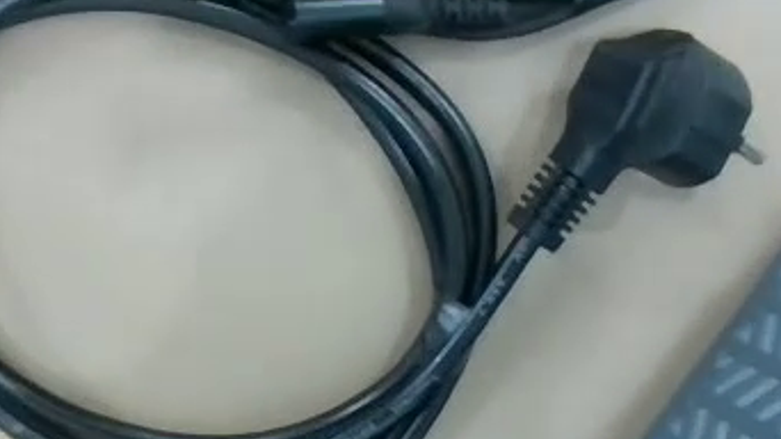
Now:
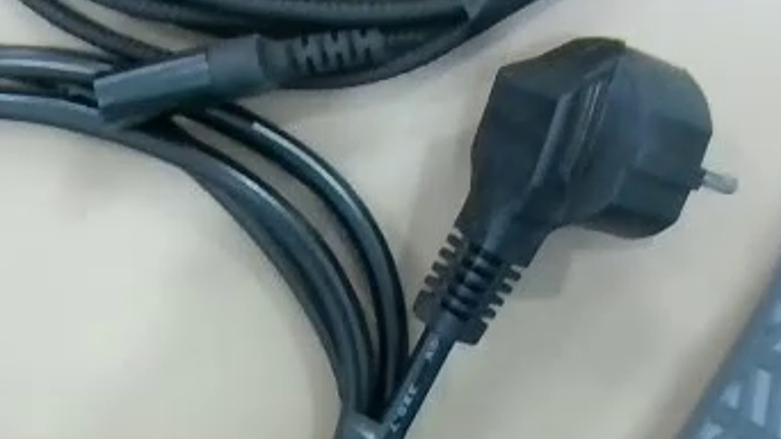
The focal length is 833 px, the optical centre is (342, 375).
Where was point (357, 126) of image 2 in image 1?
[475, 72]
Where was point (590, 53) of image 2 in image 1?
[668, 38]
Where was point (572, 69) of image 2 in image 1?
[654, 46]
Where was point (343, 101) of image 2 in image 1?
[467, 51]
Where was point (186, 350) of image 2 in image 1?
[313, 234]
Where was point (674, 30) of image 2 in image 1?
[724, 35]
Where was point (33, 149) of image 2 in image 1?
[209, 50]
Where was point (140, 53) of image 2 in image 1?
out of view
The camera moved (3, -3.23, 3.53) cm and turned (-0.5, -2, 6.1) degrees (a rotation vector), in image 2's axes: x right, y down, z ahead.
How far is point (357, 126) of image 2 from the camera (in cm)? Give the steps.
Match in image 1: (475, 72)
Lens distortion: too large to triangulate
Depth ≈ 16.9 cm
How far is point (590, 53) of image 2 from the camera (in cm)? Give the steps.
Match in image 1: (668, 38)
Lens distortion: too large to triangulate
Depth ≈ 14.1 cm
